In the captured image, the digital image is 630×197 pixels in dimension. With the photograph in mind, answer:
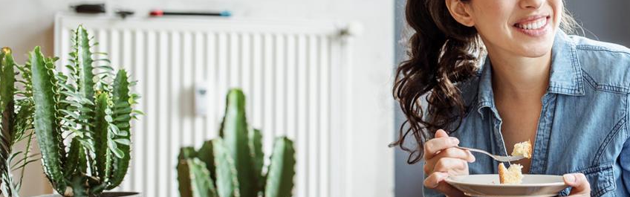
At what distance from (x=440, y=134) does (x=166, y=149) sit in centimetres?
149

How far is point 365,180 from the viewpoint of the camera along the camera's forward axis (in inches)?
128

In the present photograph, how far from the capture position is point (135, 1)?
10.1 ft

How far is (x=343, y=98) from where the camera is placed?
3.18 m

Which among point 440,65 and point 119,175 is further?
point 440,65

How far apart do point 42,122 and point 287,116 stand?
74.2 inches

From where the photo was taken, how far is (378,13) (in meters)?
3.24

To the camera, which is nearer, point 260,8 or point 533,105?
point 533,105

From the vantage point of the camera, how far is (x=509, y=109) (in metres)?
1.86

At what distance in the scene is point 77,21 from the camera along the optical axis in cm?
296

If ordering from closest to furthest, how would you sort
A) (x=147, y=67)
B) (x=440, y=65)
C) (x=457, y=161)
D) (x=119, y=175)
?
1. (x=119, y=175)
2. (x=457, y=161)
3. (x=440, y=65)
4. (x=147, y=67)

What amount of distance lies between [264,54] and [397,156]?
0.55 metres

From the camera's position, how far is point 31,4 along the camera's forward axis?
3035mm

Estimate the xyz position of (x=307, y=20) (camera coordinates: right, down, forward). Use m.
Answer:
(-0.02, -0.24, 3.15)

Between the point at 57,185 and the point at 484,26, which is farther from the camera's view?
the point at 484,26

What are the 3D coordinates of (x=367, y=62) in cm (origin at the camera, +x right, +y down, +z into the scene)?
(17, -12, 323)

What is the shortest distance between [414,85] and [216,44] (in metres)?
1.24

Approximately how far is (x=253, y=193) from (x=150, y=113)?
232 cm

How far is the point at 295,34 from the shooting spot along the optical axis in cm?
312

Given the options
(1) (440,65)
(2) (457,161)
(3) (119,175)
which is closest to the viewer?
(3) (119,175)

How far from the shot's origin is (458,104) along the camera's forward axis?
73.1 inches

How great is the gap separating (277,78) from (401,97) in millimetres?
1183

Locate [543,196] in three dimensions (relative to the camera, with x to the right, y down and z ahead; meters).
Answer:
(0.32, 0.14, 1.44)
